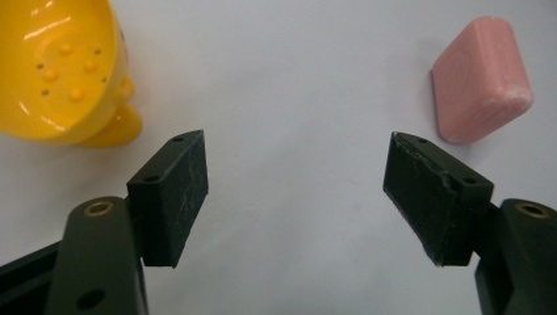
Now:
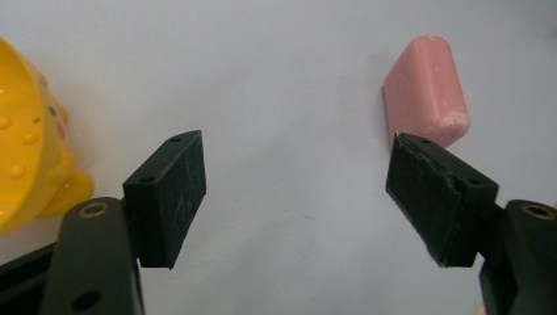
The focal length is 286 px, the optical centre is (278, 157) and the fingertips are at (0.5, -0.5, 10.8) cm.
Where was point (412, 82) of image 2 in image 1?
[471, 59]
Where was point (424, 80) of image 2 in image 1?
[486, 56]
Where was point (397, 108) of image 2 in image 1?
[450, 86]
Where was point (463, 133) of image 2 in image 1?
[525, 108]
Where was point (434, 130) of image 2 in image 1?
[495, 102]
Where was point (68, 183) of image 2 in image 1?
[120, 115]
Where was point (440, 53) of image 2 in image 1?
[503, 32]
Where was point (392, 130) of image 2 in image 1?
[441, 109]
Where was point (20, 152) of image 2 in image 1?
[81, 78]
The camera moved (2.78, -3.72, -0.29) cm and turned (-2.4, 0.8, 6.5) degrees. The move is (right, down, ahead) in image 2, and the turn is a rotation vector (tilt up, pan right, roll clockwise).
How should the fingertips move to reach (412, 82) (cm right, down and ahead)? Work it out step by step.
Match in image 1: (471, 59)
Lens distortion: small
Corrected for the turn = (471, 59) rotated by (2.4, -0.8, -6.5) degrees = (455, 25)
Shift in y = 25 - 82 = -57 px
Pixels from centre = 25 - 157 = -132 px
Depth = (focal length * move down - pixels from centre * move ahead) / shift = (286 * (-3.72) - (-132) * (-0.29)) / (-57) = (-1063.92 - 38.28) / (-57) = -1102.2 / (-57) = 19.3 cm
Right of the camera = (x - centre x) * depth / focal length = (412 - 278) * 19.3 / 286 = 9.0 cm
Down from the camera = (y - centre y) * depth / focal length = (82 - 157) * 19.3 / 286 = -5.1 cm
From the fingertips = (right, down, depth) - fingertips = (9.0, -5.1, 19.3) - (0.5, -0.5, 10.8) = (8.5, -4.6, 8.5) cm
Between the fingers? no
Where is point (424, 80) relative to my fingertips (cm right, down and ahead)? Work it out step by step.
Match in image 1: (486, 56)
Lens distortion: small
Corrected for the turn = (486, 56) rotated by (2.4, -0.8, -6.5) degrees = (470, 20)
Shift in y = 20 - 80 = -60 px
Pixels from centre = 20 - 157 = -137 px
Depth = (focal length * move down - pixels from centre * move ahead) / shift = (286 * (-3.72) - (-137) * (-0.29)) / (-60) = (-1063.92 - 39.73) / (-60) = -1103.65 / (-60) = 18.4 cm
Right of the camera = (x - centre x) * depth / focal length = (424 - 278) * 18.4 / 286 = 9.4 cm
Down from the camera = (y - centre y) * depth / focal length = (80 - 157) * 18.4 / 286 = -5.0 cm
From the fingertips = (right, down, depth) - fingertips = (9.4, -5.0, 18.4) - (0.5, -0.5, 10.8) = (8.9, -4.5, 7.6) cm
Between the fingers? no
